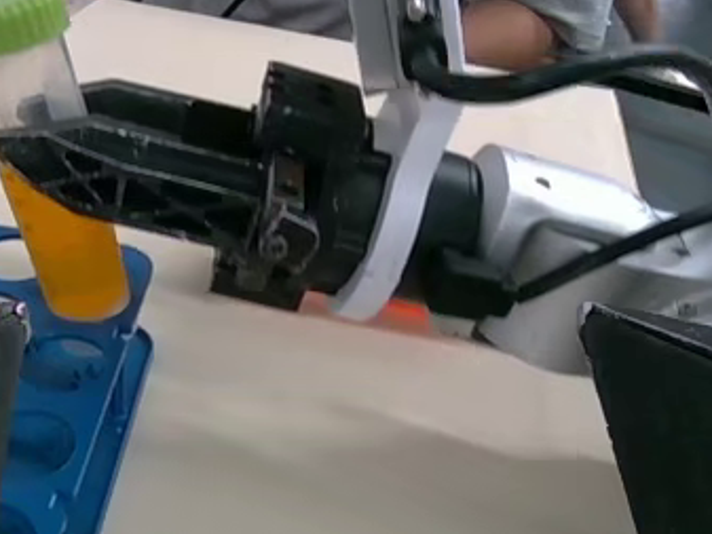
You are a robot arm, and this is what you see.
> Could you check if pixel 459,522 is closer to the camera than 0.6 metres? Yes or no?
Yes.
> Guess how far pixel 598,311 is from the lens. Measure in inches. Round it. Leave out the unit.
4
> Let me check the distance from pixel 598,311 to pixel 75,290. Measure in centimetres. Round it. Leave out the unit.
19
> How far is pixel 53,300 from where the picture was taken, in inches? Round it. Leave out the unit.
10
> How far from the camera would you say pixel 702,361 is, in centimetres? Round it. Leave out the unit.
8
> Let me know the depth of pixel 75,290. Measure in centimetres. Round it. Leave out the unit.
25
